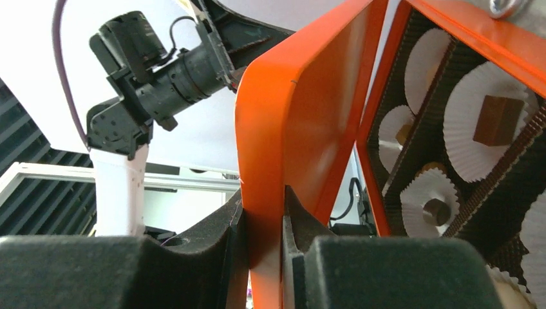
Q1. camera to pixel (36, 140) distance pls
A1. 220.6cm

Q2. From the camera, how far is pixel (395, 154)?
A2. 35.5cm

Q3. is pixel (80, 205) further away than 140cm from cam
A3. Yes

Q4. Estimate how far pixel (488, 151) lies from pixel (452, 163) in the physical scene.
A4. 3.3cm

